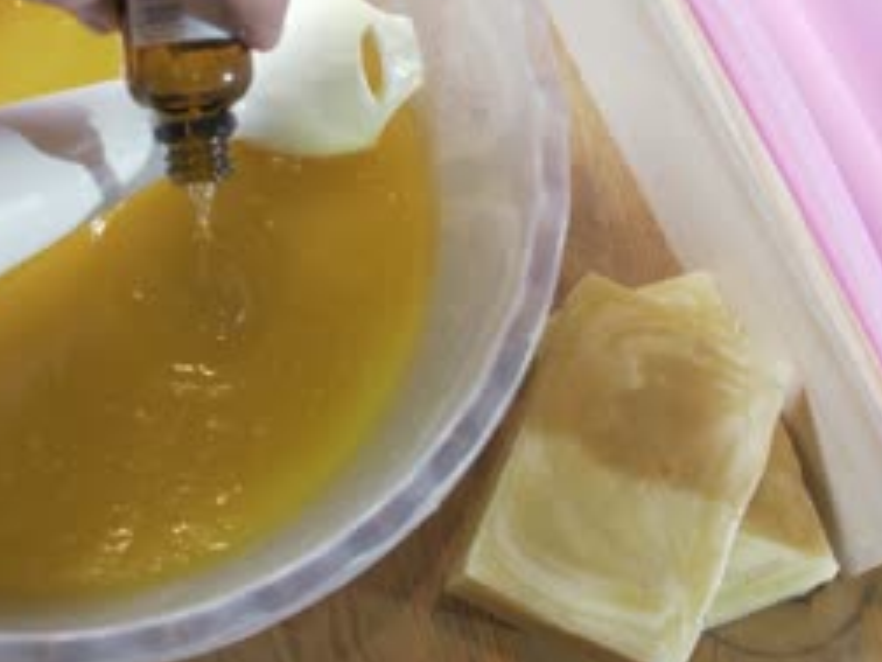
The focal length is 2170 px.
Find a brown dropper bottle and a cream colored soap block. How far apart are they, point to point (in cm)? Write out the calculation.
Brown dropper bottle: pixel (176, 50), depth ~ 43.5 cm
Cream colored soap block: pixel (624, 474), depth ~ 47.7 cm
Difference in the image plane ~ 13.4 cm
Depth difference = 47.7 - 43.5 = 4.2 cm
Distance = sqrt(difference in the image plane**2 + depth difference**2) = sqrt(13.4**2 + 4.2**2) = 14.0 cm
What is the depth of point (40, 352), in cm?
51.7
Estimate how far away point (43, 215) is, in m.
0.454
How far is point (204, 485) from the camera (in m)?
0.503
